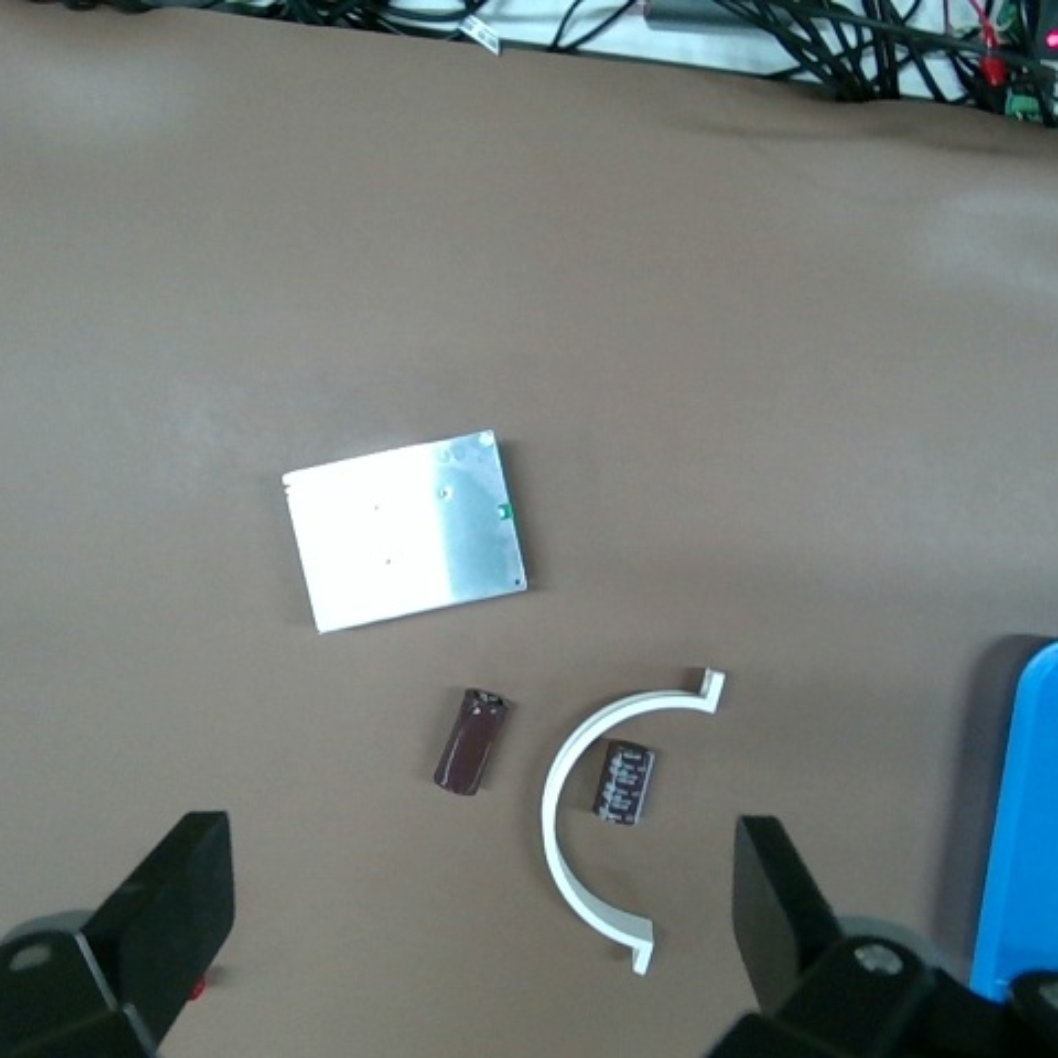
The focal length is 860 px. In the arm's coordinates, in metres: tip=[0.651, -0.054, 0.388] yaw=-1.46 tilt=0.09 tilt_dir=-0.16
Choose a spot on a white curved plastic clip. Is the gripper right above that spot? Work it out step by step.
White curved plastic clip: pixel (624, 926)
Spot straight below the gripper: (507, 633)
Error right in the image ≈ 0.072 m
Error up in the image ≈ -0.189 m
Image right, in the arm's axes = (cos(yaw), sin(yaw)) = (cos(-1.46), sin(-1.46)) = (0.111, -0.994)
Image up, in the arm's axes = (-sin(yaw), cos(yaw)) = (0.994, 0.111)
Move = error right * image right + error up * image up = 0.072 * (0.111, -0.994) + (-0.189) * (0.994, 0.111) = (-0.180, -0.093) m
Goal = tip + move = (0.651, -0.054) + (-0.180, -0.093) = (0.471, -0.147) m
Length of the move = sqrt((-0.180)^2 + (-0.093)^2) = 0.203 m
Lined up (within 0.02 m)? 0.203 >= 0.02, so no
